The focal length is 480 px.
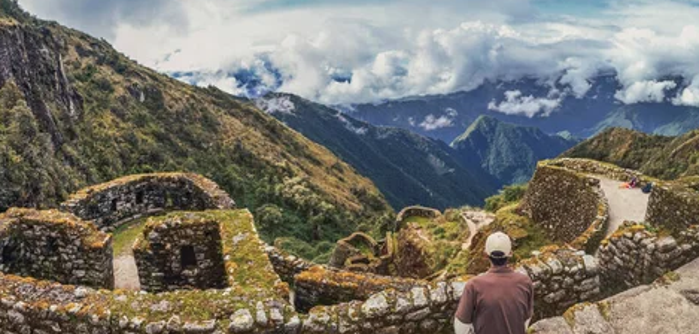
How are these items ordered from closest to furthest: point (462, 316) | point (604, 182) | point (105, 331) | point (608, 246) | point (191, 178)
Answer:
1. point (462, 316)
2. point (105, 331)
3. point (608, 246)
4. point (191, 178)
5. point (604, 182)

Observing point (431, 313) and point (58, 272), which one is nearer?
point (431, 313)

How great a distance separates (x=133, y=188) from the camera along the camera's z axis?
708 inches

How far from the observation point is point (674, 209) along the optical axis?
1528 centimetres

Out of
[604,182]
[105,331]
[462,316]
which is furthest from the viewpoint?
[604,182]

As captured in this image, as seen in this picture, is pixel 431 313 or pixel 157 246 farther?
pixel 157 246

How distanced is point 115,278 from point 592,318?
12.2m

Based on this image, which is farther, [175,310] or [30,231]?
[30,231]

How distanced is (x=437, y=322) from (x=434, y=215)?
3692 cm

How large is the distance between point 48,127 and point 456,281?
258ft

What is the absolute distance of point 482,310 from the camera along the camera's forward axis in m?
5.81

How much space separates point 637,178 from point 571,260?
2138 centimetres

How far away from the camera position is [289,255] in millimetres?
11648

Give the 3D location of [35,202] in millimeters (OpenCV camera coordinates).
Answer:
(-24536, 2732, 36660)

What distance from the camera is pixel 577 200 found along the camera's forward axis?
2158 centimetres

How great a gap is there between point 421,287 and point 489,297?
2.29 meters

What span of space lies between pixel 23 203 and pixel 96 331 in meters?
32.7

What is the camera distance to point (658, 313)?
7.21 m

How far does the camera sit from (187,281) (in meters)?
12.1

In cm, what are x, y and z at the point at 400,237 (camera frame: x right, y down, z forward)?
(358, 505, 3439)

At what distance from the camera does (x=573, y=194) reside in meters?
22.1

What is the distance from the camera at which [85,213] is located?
15.8 m

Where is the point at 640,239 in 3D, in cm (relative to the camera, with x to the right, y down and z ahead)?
(602, 151, 1023)
